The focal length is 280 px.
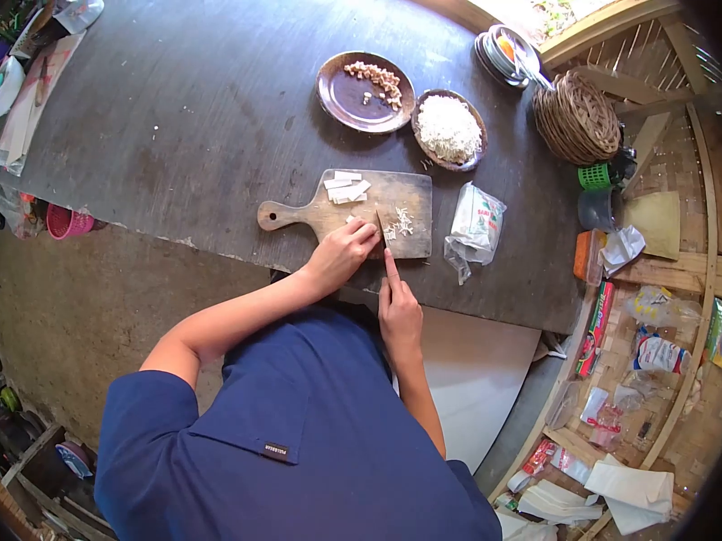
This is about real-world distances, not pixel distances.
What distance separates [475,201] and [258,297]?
44.3 centimetres

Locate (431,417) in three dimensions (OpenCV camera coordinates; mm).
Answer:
(130, 265, 439)

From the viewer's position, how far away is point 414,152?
0.516 meters

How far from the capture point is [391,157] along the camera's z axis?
50.3cm

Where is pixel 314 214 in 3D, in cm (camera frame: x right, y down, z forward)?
(-7.9, -9.7, 46.4)

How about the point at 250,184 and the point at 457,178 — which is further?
the point at 457,178

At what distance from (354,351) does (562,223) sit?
730mm

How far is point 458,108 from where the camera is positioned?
1.638 feet

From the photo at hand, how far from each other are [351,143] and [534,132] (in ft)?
1.824

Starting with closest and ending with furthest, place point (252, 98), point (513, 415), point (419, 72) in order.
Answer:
point (252, 98)
point (419, 72)
point (513, 415)

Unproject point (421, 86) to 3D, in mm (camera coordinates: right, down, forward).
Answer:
(140, -398, 498)

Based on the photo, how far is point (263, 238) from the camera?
1.509ft

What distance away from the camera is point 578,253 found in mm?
680

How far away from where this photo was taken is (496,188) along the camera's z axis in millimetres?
576

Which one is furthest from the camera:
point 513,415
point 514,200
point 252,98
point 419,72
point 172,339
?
point 513,415

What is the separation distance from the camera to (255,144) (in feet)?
1.422

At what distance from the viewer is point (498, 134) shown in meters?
0.575

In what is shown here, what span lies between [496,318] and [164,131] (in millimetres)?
848

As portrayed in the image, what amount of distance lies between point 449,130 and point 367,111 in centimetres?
16.8

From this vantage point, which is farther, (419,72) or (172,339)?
(419,72)

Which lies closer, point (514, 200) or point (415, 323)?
point (415, 323)

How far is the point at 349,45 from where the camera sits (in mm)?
447

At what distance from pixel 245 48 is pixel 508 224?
2.318ft
